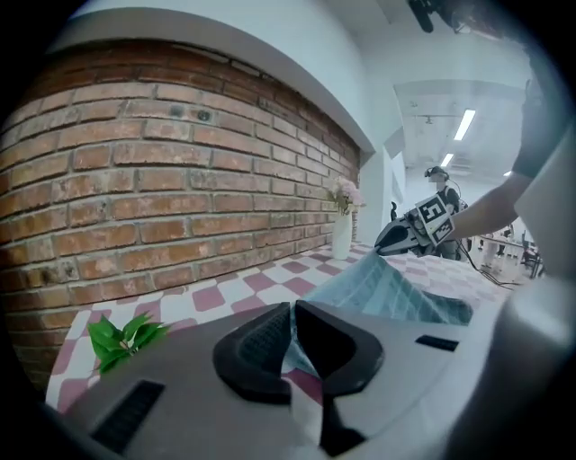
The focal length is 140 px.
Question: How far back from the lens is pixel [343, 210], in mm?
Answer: 475

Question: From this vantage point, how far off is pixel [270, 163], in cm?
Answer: 42.1

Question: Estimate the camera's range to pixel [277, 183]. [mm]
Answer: 455

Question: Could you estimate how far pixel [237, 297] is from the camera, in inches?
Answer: 10.8

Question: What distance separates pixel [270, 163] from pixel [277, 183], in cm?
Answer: 7.4

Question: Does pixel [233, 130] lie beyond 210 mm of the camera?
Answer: yes

